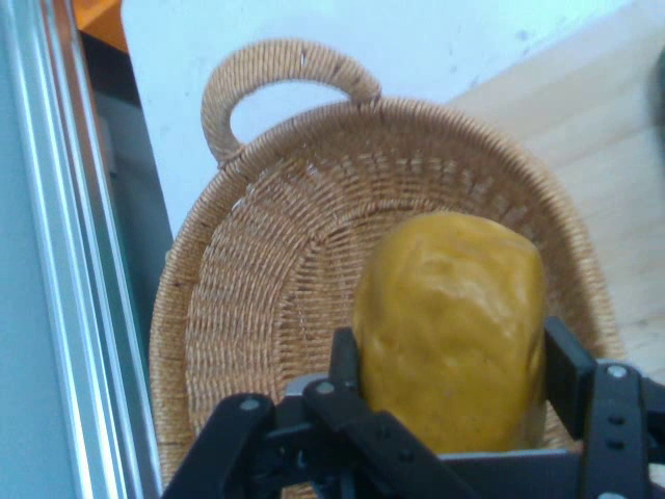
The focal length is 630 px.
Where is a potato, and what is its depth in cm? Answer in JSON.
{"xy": [451, 324], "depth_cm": 15.3}
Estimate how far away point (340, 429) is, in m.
0.115
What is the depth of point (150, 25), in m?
0.523
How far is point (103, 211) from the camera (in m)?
0.548
